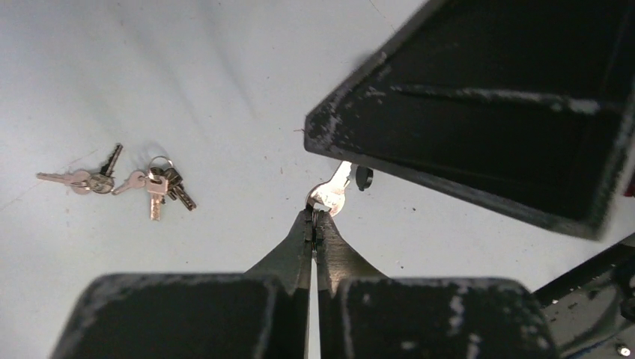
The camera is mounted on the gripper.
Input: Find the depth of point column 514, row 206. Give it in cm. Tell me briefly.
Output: The camera is separated from point column 514, row 206 by 6.7 cm.
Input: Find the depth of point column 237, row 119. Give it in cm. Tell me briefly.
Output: The camera is separated from point column 237, row 119 by 27.4 cm.
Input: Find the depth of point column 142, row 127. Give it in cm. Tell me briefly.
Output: The camera is separated from point column 142, row 127 by 26.8 cm.
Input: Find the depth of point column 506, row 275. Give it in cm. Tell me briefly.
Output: The camera is separated from point column 506, row 275 by 30.4 cm.
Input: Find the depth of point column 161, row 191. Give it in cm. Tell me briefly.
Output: The camera is separated from point column 161, row 191 by 26.7 cm.
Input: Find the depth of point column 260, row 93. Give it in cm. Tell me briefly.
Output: The camera is separated from point column 260, row 93 by 27.4 cm.
